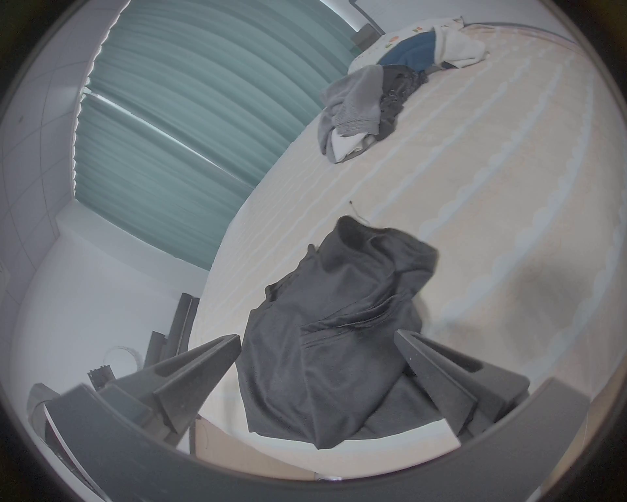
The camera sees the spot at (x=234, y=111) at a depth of 1.079 m.
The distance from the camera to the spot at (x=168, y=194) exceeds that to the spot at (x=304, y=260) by 1.196 m.
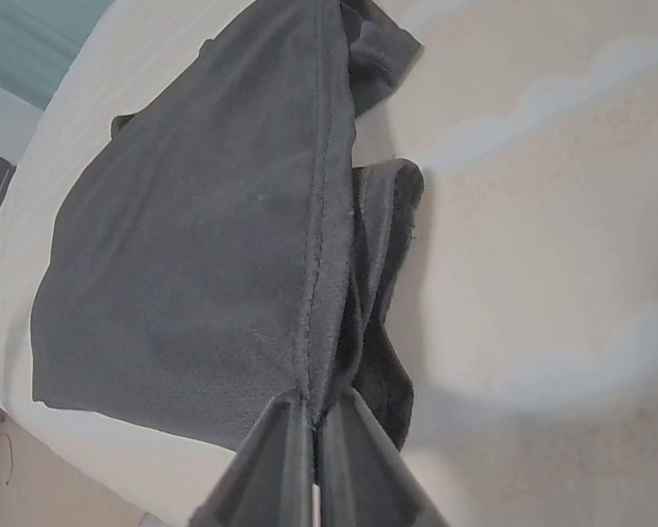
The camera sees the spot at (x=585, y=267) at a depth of 0.085 m.
